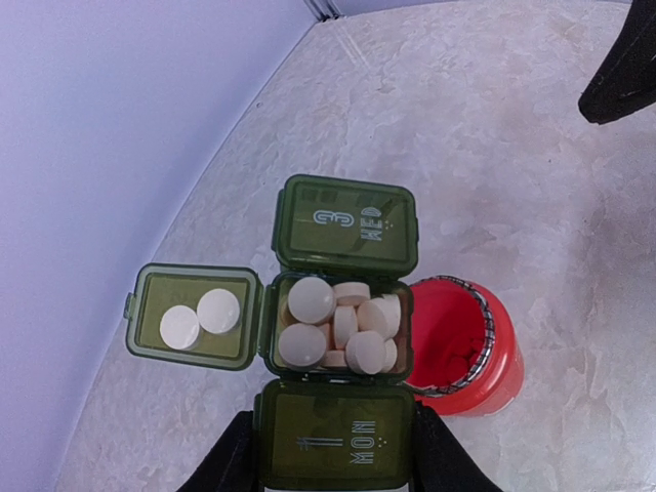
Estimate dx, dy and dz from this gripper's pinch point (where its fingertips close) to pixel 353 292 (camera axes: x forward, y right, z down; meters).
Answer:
(0.000, 0.005, -0.039)

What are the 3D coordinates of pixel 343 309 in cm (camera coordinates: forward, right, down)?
(9.4, 0.4, 1.6)

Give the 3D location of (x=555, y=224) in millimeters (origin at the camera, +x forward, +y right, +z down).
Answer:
(202, 145, -14)

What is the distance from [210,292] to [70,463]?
1.852 feet

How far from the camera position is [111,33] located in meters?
0.359

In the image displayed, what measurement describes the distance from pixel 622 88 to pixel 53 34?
0.537 m

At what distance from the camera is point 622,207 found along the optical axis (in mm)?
178

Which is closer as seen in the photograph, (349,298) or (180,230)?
(349,298)

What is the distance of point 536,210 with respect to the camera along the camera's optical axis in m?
0.214

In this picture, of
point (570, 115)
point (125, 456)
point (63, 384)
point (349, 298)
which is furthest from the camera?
point (63, 384)

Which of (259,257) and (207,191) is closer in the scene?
(259,257)

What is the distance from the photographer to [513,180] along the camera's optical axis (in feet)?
0.762

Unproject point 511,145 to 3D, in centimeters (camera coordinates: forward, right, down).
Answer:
(24.5, 13.9, -7.7)

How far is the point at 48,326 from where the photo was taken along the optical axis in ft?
1.293

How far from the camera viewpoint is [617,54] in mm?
79

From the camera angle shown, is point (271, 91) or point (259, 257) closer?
point (259, 257)

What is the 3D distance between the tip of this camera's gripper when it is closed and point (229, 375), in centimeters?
22.6

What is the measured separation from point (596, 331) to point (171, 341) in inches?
8.15

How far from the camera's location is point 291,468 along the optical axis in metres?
0.077

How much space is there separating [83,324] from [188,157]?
29.3 centimetres

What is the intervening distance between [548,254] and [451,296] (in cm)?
12.4

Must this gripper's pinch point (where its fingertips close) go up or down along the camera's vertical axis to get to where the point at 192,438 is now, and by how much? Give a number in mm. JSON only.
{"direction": "down", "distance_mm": 124}

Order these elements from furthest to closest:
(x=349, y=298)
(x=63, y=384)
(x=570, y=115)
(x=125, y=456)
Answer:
(x=63, y=384)
(x=125, y=456)
(x=570, y=115)
(x=349, y=298)

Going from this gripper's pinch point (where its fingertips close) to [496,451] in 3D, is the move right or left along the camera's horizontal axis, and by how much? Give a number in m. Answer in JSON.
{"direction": "right", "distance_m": 0.091}

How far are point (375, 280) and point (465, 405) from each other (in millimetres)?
59

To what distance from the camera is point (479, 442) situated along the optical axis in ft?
0.563

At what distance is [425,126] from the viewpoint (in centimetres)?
30.0
